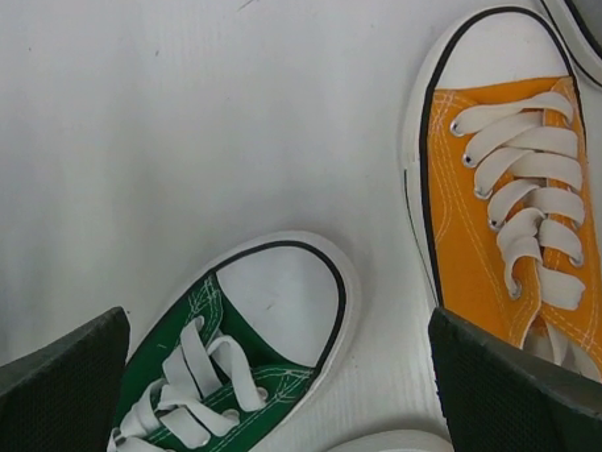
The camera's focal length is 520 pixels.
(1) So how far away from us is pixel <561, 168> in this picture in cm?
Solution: About 23.2 cm
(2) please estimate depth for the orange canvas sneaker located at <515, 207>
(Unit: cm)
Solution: About 23.6 cm
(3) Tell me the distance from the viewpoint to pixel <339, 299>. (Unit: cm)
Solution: About 25.7 cm
